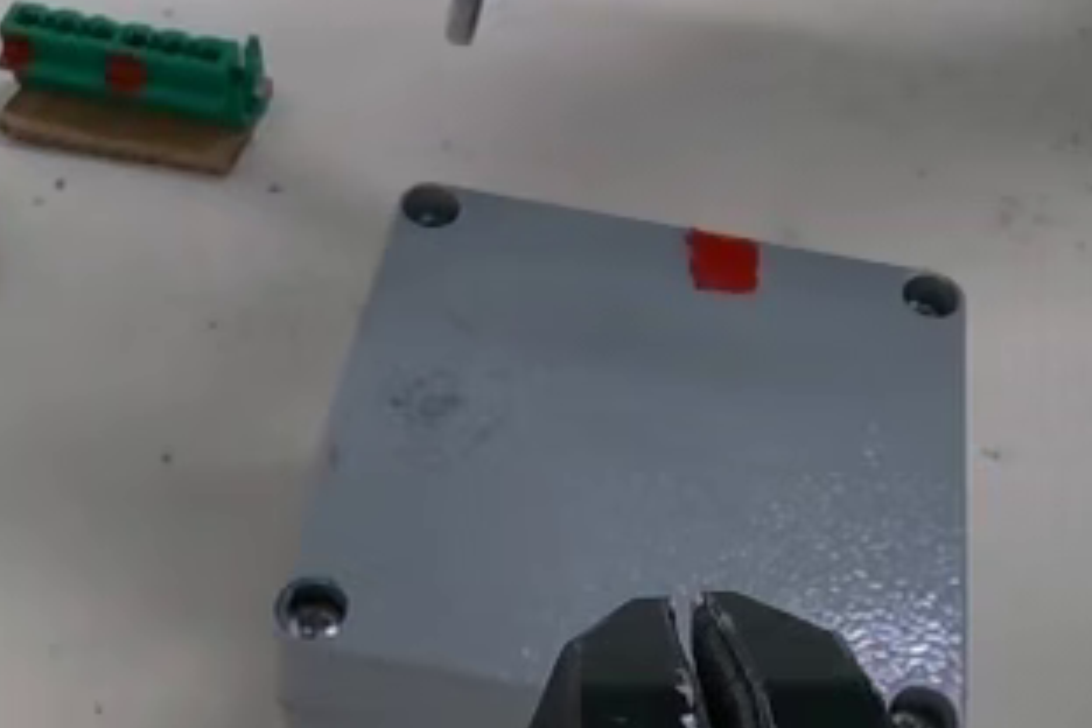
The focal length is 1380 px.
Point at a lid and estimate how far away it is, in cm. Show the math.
Pixel: (642, 446)
Opposite edges: (335, 413), (963, 517)
Size in the image = sqrt((963 - 335)^2 + (517 - 413)^2) = 637 px
Actual size: about 7.5 cm
Depth = focal length * actual size / size in the image = 1380 * 7.5 / 637 = 16.2 cm
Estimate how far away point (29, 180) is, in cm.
25.1
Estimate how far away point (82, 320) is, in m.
0.236
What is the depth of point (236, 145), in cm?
25.7
